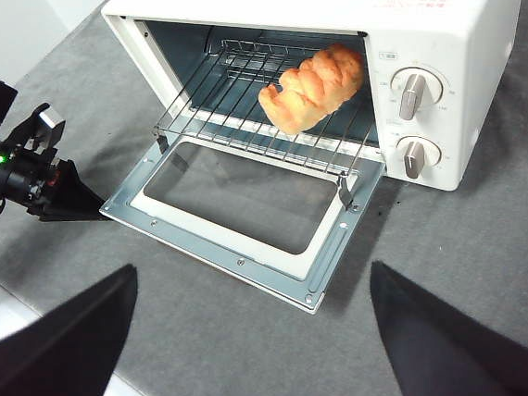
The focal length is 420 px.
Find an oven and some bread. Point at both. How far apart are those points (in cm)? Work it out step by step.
Oven: pixel (262, 203), depth ≈ 48.1 cm
Bread: pixel (326, 80), depth ≈ 38.7 cm
Offset across the image ≈ 13.3 cm
Depth offset = 48.1 - 38.7 = 9.4 cm
Total distance = √(offset across the image² + depth offset²) = √(13.3² + 9.4²) = 16.3 cm
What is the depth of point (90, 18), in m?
0.93
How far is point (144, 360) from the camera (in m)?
0.41
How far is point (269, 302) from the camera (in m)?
0.41
